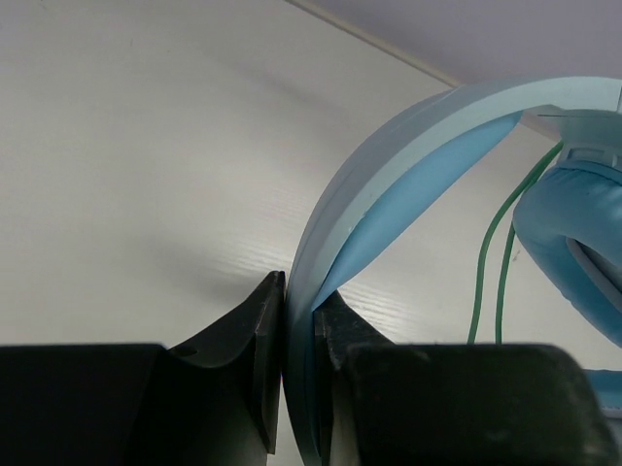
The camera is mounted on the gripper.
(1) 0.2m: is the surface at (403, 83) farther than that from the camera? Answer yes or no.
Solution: Yes.
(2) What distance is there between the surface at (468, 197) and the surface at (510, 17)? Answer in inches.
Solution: 7.6in.
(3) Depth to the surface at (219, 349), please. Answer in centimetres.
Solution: 7.5cm.
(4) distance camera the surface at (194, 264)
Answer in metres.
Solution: 0.305m.
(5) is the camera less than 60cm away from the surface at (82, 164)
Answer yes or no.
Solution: Yes.
